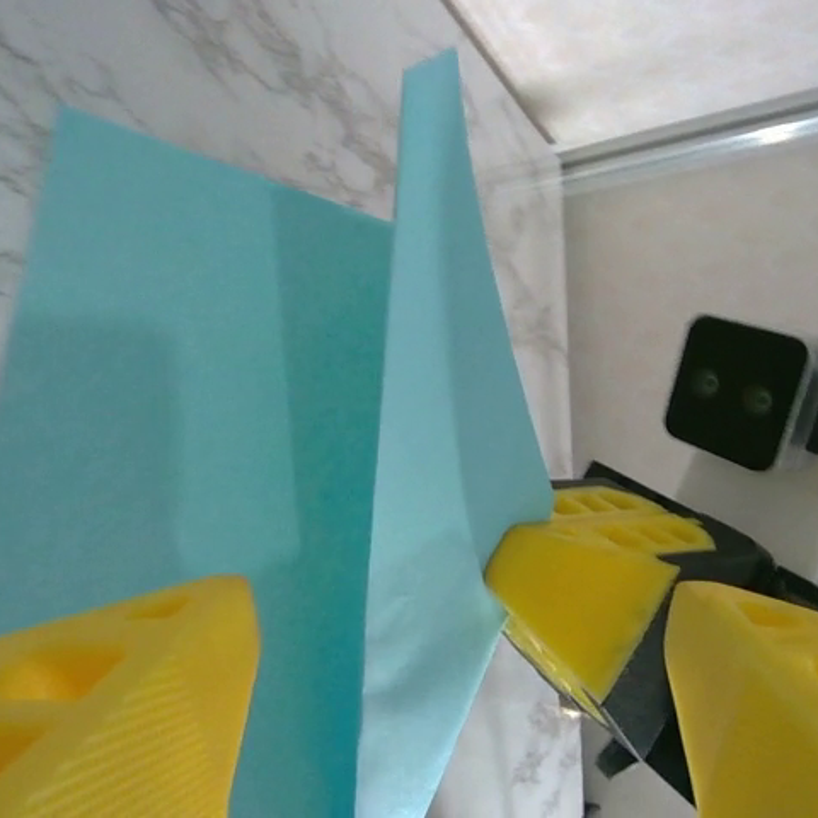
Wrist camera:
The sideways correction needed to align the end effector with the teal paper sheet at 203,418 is 10.8 cm left.
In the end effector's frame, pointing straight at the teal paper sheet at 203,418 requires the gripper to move down.
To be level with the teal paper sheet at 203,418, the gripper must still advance 16.7 cm.
